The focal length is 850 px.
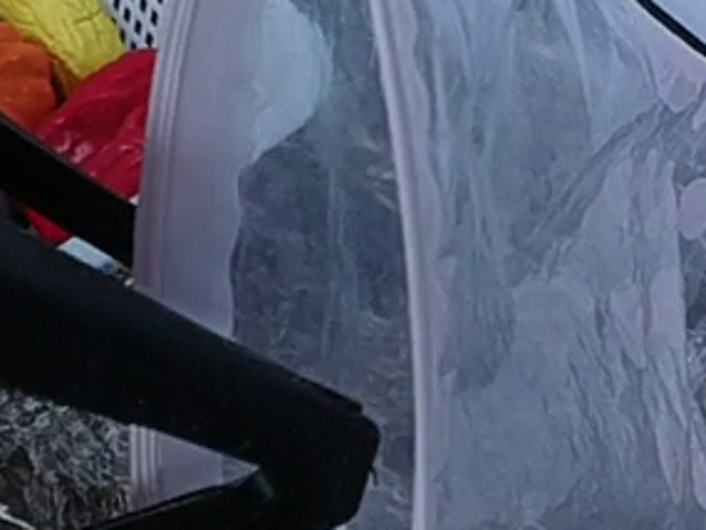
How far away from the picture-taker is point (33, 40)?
37.8 cm

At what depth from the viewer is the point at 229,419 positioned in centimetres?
9.5

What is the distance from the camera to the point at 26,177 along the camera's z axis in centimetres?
12.8

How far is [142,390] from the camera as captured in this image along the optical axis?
0.281 ft

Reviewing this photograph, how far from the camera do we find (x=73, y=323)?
0.08 metres

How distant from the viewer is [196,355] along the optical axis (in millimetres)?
90

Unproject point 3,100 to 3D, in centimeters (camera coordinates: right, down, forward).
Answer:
(-15.3, -6.9, 34.5)

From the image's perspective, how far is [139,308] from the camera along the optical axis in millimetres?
85

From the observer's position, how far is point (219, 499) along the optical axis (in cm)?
10.1

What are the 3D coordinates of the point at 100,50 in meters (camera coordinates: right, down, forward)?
(-0.121, -0.100, 0.383)

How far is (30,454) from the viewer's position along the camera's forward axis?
0.34 m

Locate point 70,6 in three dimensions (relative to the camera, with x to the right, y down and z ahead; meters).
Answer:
(-0.138, -0.123, 0.383)
